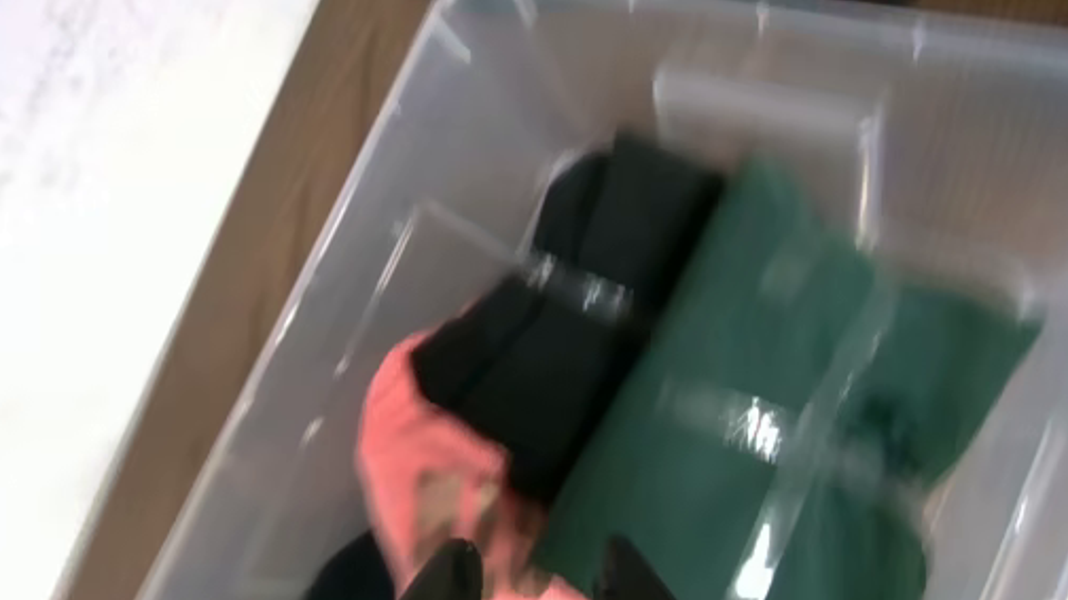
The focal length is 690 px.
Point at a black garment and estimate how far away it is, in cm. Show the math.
Location: (522, 367)
Edge pixels: (479, 431), (651, 144)
Apparent size = sqrt((651 - 479)^2 + (431 - 144)^2) = 335 px
Physical size: about 15.0 cm
Distance from the camera = focal length * physical size / apparent size = 690 * 15.0 / 335 = 30.9 cm
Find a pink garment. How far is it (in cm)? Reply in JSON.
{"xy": [433, 467], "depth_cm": 31.0}
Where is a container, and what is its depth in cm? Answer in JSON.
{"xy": [984, 138], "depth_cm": 23.7}
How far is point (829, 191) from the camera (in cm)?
28.4
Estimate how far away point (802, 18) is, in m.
0.228
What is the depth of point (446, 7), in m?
0.291
